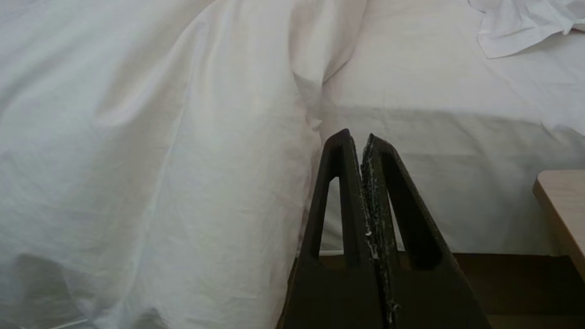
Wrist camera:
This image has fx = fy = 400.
The picture puts the surface at (522, 5) at a depth of 20.2 inches.
The range from the camera to the surface at (129, 230) is 16.8 inches.
The surface at (15, 127) lies at roughly 15.9 inches from the camera.
Given the surface at (422, 121) and the surface at (279, 151), the farther one from the lens is the surface at (422, 121).
From the viewpoint of this photo, the surface at (227, 34) is 18.1 inches away.
